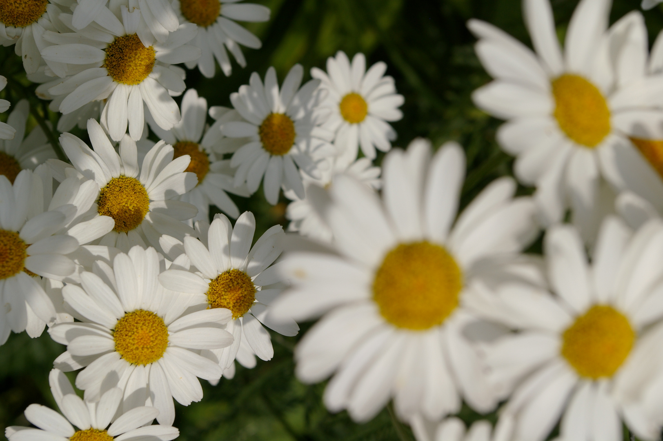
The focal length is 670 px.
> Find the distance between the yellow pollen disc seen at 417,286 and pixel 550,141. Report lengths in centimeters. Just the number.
3.2
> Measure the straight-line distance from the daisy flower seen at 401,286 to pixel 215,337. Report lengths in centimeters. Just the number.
5.0
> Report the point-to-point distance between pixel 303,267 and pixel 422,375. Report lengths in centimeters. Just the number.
2.6
